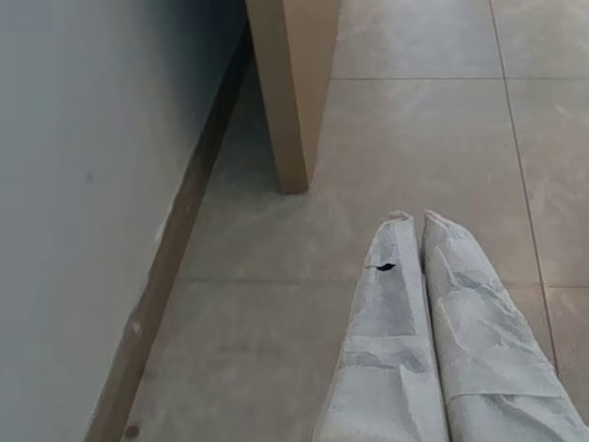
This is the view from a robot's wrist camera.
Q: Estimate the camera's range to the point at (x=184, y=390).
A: Approx. 90.3 centimeters
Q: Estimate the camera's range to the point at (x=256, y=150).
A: Approx. 130.8 centimeters
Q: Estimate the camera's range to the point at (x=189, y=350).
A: Approx. 95.5 centimeters
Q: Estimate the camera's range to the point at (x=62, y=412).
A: Approx. 74.4 centimeters
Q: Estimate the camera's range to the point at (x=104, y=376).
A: Approx. 84.6 centimeters
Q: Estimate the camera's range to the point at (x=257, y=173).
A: Approx. 125.4 centimeters
